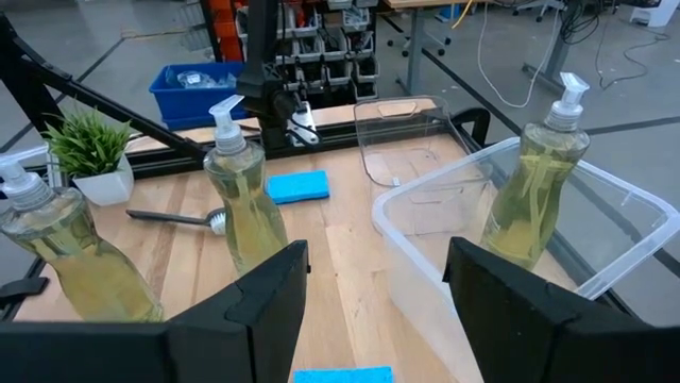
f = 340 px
Where does the white pump @ (230, 142) sit laterally compared with the fingertips? Measure in centimeters. Say it as you would aloud. -> Left by twelve centimetres
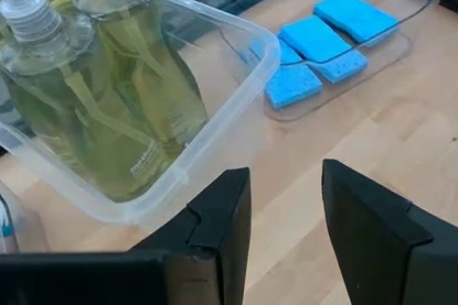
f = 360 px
Where does the sponge @ (352, 14) sit laterally compared with the fingertips? Measure in centimeters. Say it as you would aloud. -> Right by thirteen centimetres
